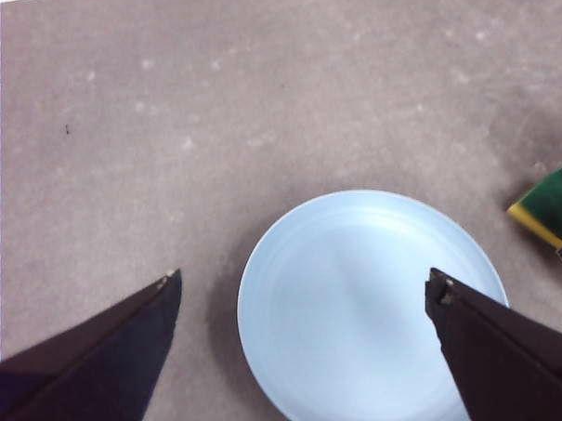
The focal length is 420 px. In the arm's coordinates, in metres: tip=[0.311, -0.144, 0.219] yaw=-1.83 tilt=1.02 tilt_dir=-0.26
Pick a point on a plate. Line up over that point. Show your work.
Plate: pixel (368, 301)
Spot straight below the gripper: (306, 414)
Error right in the picture ≈ 0.050 m
Error up in the picture ≈ 0.081 m
Picture right, in the arm's axes = (cos(yaw), sin(yaw)) = (cos(-1.83), sin(-1.83)) = (-0.256, -0.967)
Picture up, in the arm's axes = (-sin(yaw), cos(yaw)) = (0.967, -0.256)
Move = error right · picture right + error up · picture up = 0.050 · (-0.256, -0.967) + 0.081 · (0.967, -0.256) = (0.066, -0.069) m
New position = tip + move = (0.311, -0.144) + (0.066, -0.069) = (0.377, -0.213) m
Length of the move = √(0.066² + (-0.069)²) = 0.095 m
Lined up to begin with (within 0.02 m)? 0.095 ≥ 0.02, so no
